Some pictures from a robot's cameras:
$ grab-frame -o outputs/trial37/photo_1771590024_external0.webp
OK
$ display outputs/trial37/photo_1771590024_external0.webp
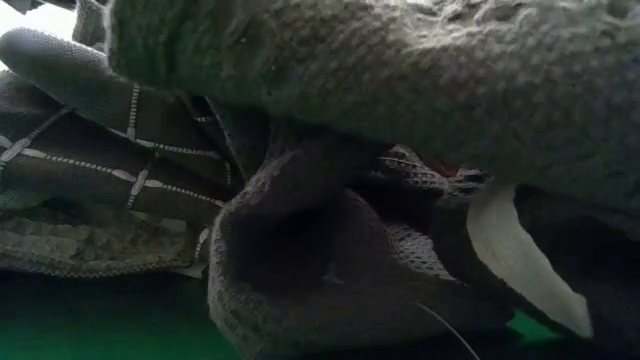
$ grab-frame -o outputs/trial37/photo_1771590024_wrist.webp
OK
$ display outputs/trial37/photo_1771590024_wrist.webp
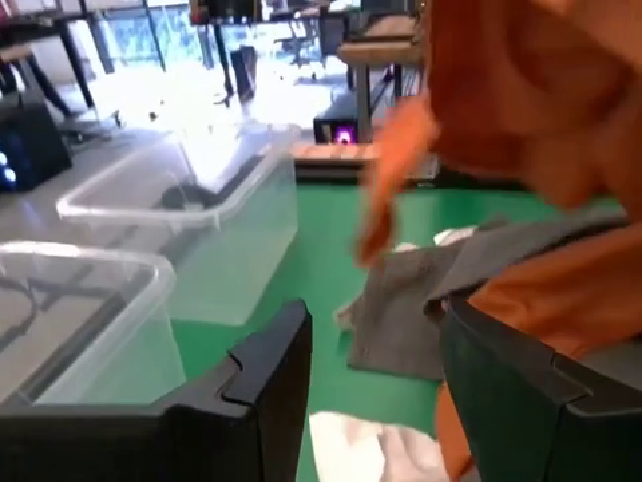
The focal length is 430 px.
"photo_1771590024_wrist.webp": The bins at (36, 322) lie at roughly 39 centimeters from the camera.
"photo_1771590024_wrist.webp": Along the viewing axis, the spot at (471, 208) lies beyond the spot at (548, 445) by 58 centimeters.
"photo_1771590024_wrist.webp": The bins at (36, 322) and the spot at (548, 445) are 44 centimeters apart.
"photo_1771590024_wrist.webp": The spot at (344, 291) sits 51 centimeters from the camera.
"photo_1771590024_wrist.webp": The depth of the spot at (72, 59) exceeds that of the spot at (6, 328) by 375 centimeters.
